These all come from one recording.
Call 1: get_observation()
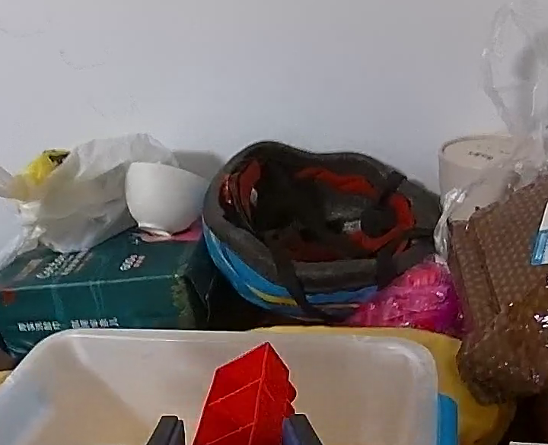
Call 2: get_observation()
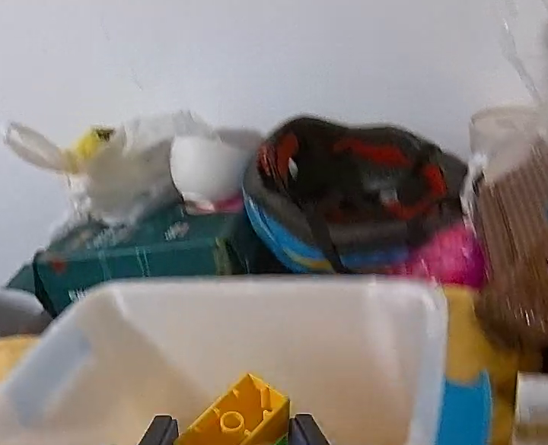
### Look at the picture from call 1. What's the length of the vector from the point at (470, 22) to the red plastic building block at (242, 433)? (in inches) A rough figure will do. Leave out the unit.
23

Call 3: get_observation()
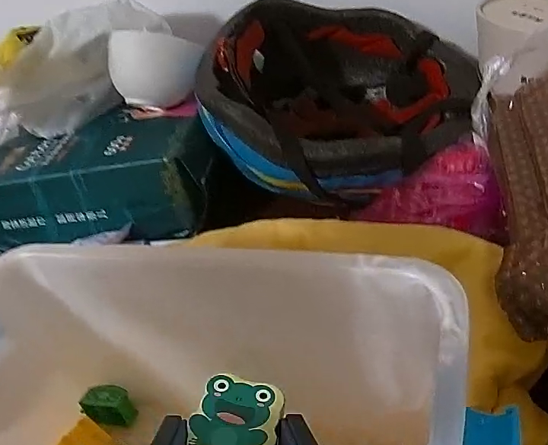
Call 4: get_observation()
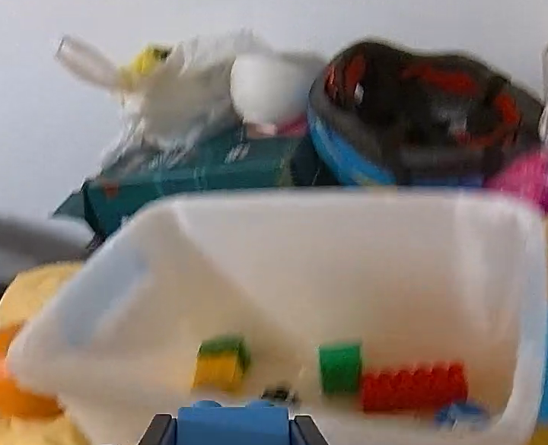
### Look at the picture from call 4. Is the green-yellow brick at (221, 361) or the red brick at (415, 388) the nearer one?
red brick

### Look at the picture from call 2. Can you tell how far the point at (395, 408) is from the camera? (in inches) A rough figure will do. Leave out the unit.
15

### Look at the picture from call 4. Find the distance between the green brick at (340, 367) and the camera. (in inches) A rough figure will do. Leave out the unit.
15

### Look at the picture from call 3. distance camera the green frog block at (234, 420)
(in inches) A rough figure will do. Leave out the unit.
5

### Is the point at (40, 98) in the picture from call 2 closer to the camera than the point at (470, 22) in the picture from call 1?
No

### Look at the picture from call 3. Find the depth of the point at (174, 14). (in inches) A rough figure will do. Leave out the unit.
23

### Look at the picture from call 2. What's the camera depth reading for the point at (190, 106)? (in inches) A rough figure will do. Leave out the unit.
29

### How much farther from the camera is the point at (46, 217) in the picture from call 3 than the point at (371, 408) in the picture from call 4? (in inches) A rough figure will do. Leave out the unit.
7

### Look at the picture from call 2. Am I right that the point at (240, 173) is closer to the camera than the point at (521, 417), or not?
No

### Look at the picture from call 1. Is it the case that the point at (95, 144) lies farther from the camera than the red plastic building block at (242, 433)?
Yes

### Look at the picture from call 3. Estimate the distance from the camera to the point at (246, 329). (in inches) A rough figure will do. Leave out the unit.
12

